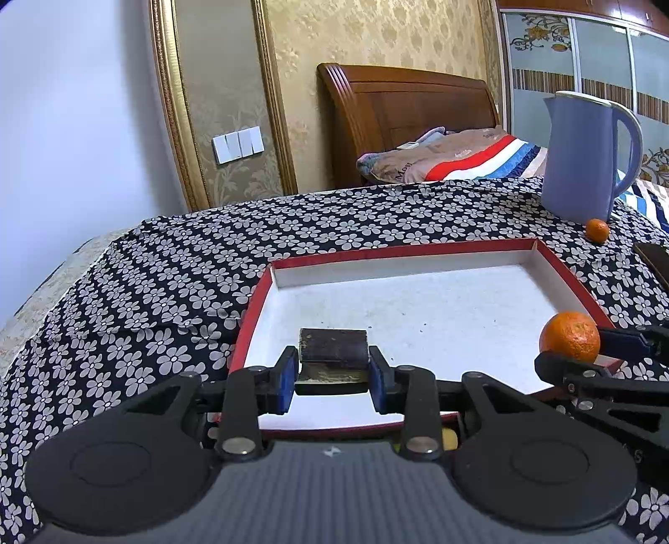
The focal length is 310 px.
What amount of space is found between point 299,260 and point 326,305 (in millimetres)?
56

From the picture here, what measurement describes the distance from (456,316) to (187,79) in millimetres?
953

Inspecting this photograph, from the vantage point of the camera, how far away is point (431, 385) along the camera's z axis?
0.09 m

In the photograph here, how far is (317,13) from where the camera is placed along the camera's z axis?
3.111 feet

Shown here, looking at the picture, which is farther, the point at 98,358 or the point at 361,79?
the point at 361,79

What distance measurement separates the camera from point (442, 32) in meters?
1.51

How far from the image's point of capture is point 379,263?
0.33m

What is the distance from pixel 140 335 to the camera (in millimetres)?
314

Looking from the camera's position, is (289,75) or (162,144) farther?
(289,75)

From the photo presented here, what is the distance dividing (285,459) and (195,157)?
3.168 ft

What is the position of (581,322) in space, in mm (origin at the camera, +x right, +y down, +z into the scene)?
(156, 27, 147)

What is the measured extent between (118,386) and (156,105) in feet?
2.85

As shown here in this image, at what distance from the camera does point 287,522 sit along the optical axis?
0.04 m

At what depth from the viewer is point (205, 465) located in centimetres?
5.1

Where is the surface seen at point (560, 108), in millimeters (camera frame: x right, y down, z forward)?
(402, -298, 375)

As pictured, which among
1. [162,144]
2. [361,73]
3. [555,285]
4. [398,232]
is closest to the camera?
[555,285]

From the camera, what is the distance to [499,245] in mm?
319

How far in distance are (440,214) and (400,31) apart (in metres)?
1.49

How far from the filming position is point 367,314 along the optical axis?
0.30 metres

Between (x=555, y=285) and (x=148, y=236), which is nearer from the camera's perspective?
(x=555, y=285)

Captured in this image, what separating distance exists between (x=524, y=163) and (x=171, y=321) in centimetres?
182.0

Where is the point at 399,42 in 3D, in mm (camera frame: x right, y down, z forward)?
(373, -1278, 1305)

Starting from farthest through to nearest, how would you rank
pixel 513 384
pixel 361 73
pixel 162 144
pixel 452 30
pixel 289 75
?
pixel 452 30 > pixel 361 73 > pixel 289 75 > pixel 162 144 > pixel 513 384
